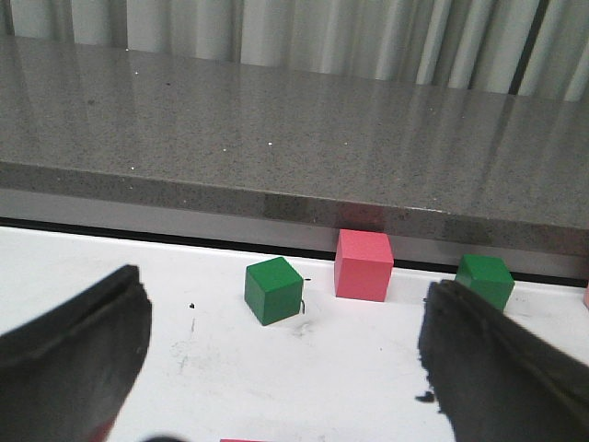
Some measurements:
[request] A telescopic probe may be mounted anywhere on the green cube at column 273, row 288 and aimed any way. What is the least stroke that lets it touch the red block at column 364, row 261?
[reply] 2 inches
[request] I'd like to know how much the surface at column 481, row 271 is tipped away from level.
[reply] 3 degrees
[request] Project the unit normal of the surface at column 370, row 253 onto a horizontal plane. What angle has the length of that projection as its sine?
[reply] 1 degree
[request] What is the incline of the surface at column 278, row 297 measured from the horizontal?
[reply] 89 degrees
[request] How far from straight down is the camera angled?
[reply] 57 degrees
